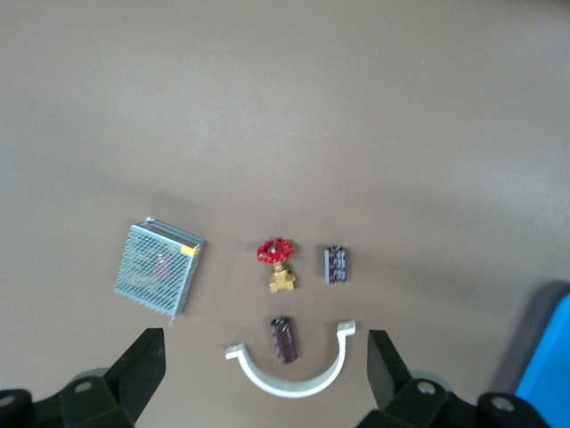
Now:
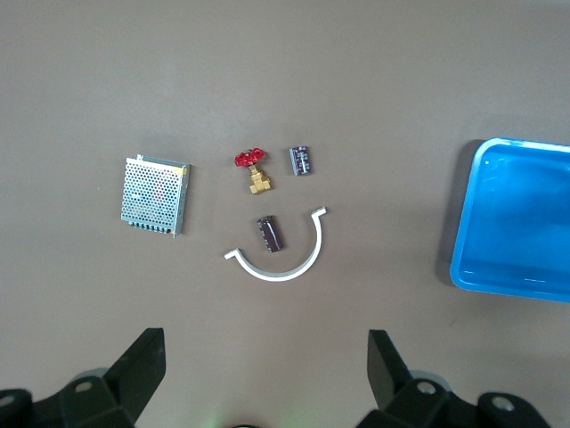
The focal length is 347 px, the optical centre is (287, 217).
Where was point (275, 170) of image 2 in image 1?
[303, 267]
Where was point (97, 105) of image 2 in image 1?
[112, 153]
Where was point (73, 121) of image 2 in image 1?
[83, 165]
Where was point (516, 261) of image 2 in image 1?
out of view
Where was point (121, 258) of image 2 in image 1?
[110, 325]
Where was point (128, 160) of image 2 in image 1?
[134, 226]
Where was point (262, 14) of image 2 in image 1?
[322, 83]
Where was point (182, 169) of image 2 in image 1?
[193, 250]
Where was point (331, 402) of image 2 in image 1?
out of view
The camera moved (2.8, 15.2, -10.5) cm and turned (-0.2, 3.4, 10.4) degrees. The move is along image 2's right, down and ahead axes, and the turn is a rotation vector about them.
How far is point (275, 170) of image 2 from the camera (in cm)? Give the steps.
Same point in image 1: (303, 267)
Lens distortion: small
Corrected for the turn = (303, 267) rotated by (0.2, -3.4, -10.4) degrees = (291, 264)
Parallax in y = 264 - 170 = 94 px
Pixels from centre = 264 - 217 = 47 px
Depth = (focal length * move down - pixels from centre * move ahead) / parallax = (347 * 15.2 - 47 * (-10.5)) / 94 = (5274.4 - (-493.5)) / 94 = 5767.9 / 94 = 61.4 cm
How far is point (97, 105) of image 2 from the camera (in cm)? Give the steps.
Same point in image 1: (112, 153)
Lens distortion: small
Corrected for the turn = (112, 153) rotated by (0.2, -3.4, -10.4) degrees = (76, 185)
Parallax in y = 185 - 105 = 80 px
Pixels from centre = 185 - 217 = -32 px
Depth = (focal length * move down - pixels from centre * move ahead) / parallax = (347 * 15.2 - (-32) * (-10.5)) / 80 = (5274.4 - 336) / 80 = 4938.4 / 80 = 61.7 cm
